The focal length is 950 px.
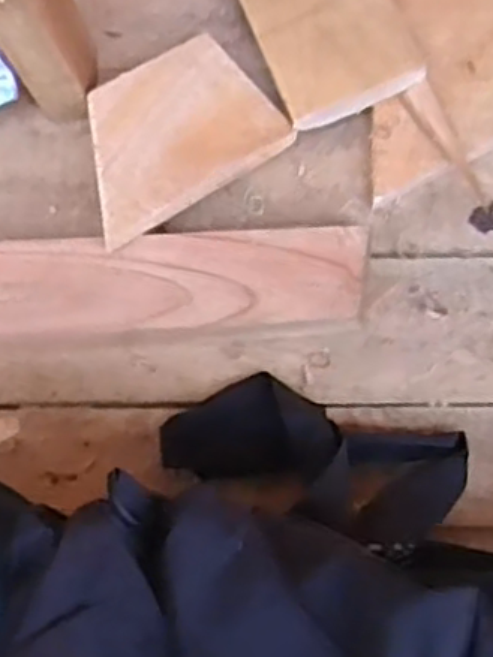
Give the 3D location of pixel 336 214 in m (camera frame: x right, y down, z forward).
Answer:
(0.056, -0.071, 0.591)

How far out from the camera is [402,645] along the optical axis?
1.163 feet

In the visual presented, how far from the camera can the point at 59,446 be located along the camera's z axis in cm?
57.0

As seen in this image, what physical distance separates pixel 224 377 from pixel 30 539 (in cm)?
22.4

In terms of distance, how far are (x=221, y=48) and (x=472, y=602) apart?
1.271ft

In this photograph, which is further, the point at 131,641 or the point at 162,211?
the point at 162,211

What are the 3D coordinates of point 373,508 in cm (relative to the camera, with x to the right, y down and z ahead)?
(6.7, 9.5, 50.1)

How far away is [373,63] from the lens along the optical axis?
1.918ft

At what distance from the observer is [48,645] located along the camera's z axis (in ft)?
1.12

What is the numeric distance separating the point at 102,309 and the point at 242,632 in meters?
0.24

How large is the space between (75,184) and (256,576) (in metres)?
0.32

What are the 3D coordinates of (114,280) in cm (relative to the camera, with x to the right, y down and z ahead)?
(-7.7, -2.8, 55.7)

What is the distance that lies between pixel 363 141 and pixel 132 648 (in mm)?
363

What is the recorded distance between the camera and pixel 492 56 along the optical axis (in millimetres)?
599

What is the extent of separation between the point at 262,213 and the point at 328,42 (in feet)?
0.37

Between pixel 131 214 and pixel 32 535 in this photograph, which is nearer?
pixel 32 535

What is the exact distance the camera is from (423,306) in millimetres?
571

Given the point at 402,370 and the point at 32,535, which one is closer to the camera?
the point at 32,535

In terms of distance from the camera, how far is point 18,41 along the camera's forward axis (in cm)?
52.5

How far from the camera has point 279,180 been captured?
0.60 m

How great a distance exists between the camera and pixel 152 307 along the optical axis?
552 mm
